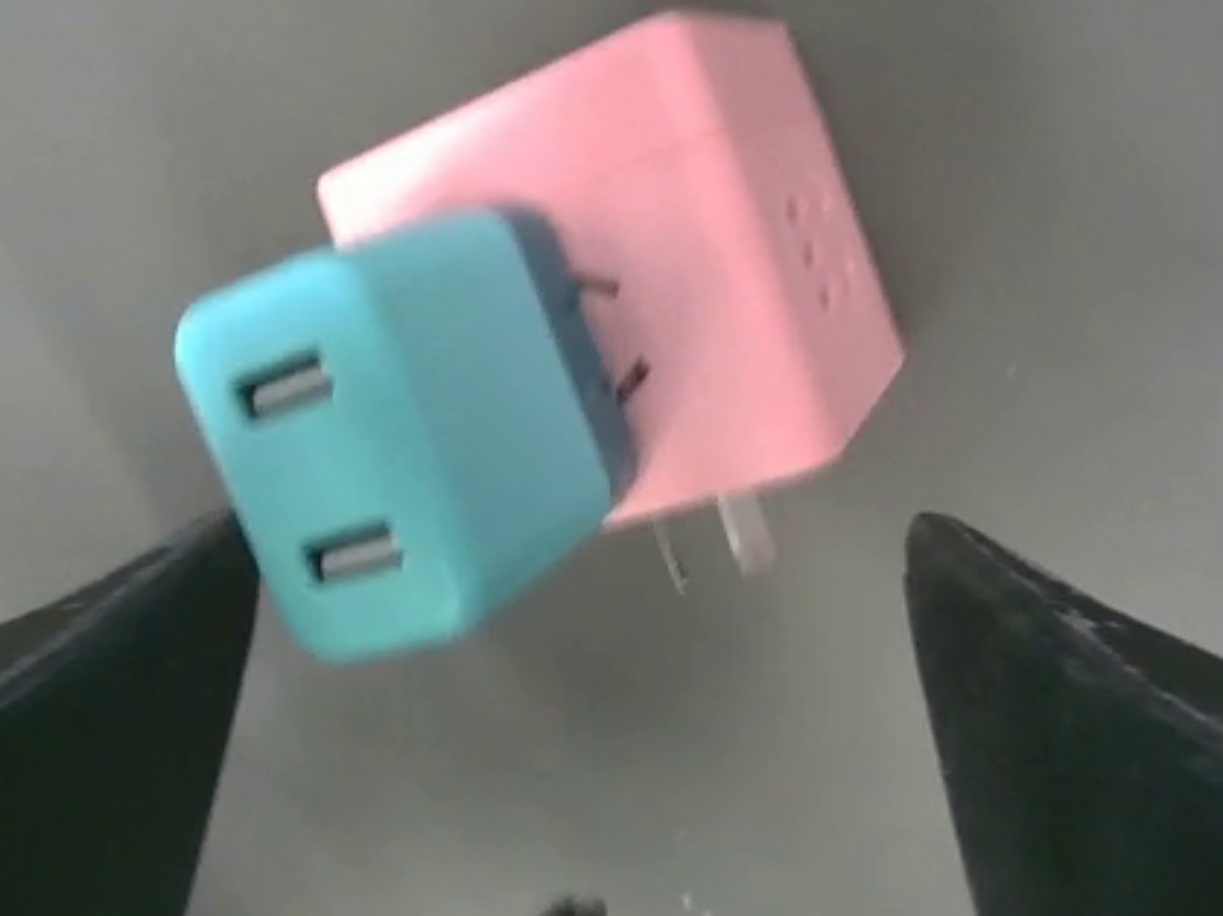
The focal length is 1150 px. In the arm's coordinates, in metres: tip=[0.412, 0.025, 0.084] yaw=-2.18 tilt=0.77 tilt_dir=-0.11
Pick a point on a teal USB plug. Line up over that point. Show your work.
Teal USB plug: pixel (398, 395)
Spot straight below the gripper: (581, 538)
Error right in the picture ≈ -0.001 m
Error up in the picture ≈ 0.027 m
Picture right, in the arm's axes = (cos(yaw), sin(yaw)) = (cos(-2.18), sin(-2.18)) = (-0.572, -0.820)
Picture up, in the arm's axes = (-sin(yaw), cos(yaw)) = (0.820, -0.572)
Move = error right × picture right + error up × picture up = -0.001 × (-0.572, -0.820) + 0.027 × (0.820, -0.572) = (0.023, -0.015) m
Target = tip + move = (0.412, 0.025) + (0.023, -0.015) = (0.435, 0.010) m
Length of the move = √(0.023² + (-0.015)²) = 0.027 m
Lined up to begin with (within 0.02 m)? 0.027 ≥ 0.02, so no
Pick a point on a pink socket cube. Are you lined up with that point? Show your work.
Pink socket cube: pixel (672, 147)
Spot straight below the gripper: (581, 538)
Error right in the picture ≈ 0.010 m
Error up in the picture ≈ 0.050 m
Picture right, in the arm's axes = (cos(yaw), sin(yaw)) = (cos(-2.18), sin(-2.18)) = (-0.572, -0.820)
Picture up, in the arm's axes = (-sin(yaw), cos(yaw)) = (0.820, -0.572)
Move = error right × picture right + error up × picture up = 0.010 × (-0.572, -0.820) + 0.050 × (0.820, -0.572) = (0.035, -0.037) m
Target = tip + move = (0.412, 0.025) + (0.035, -0.037) = (0.447, -0.012) m
Length of the move = √(0.035² + (-0.037)²) = 0.051 m
Lined up (within 0.02 m)? 0.051 ≥ 0.02, so no
